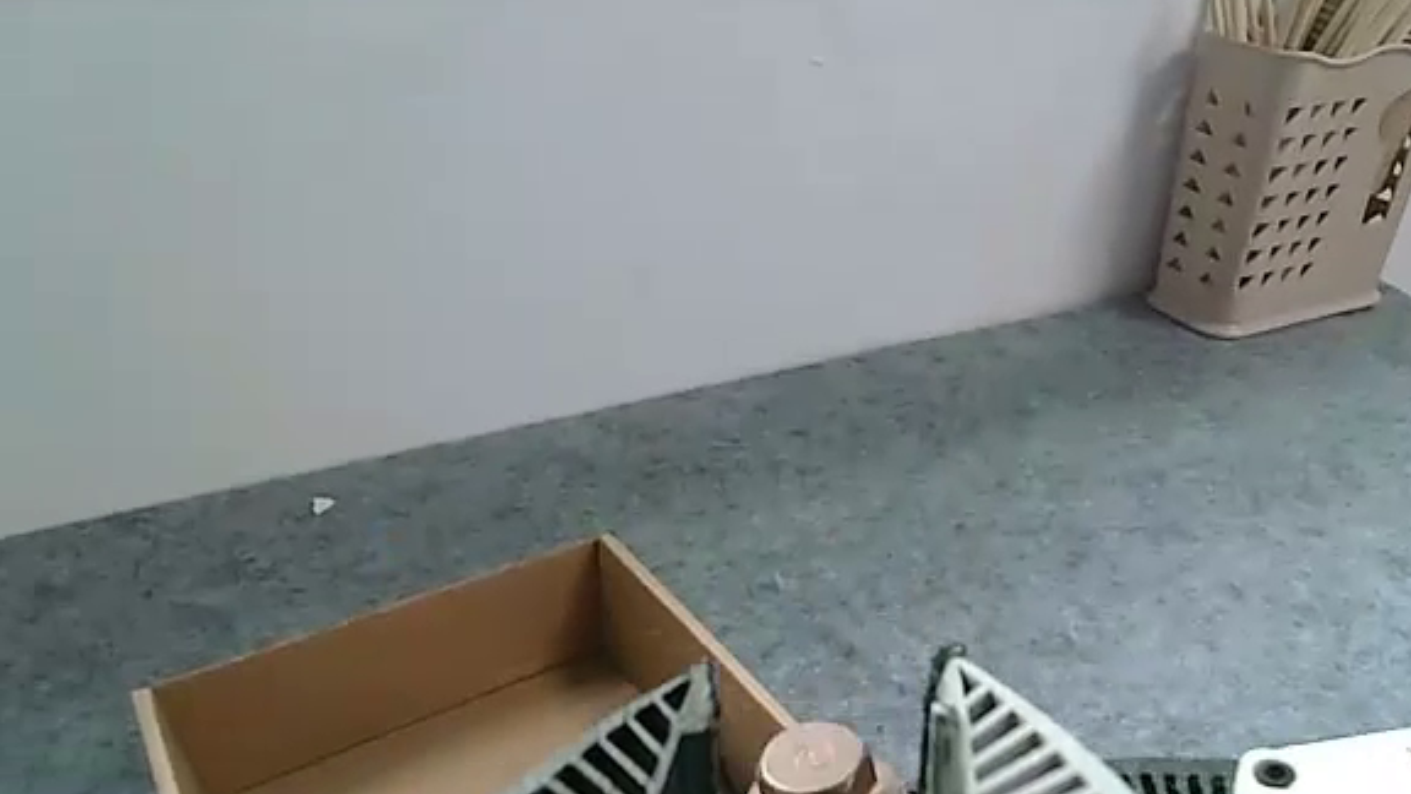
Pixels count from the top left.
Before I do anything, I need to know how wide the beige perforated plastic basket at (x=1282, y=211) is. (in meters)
Approximately 0.136 meters
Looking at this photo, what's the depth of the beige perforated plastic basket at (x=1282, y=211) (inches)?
Approximately 23.9 inches
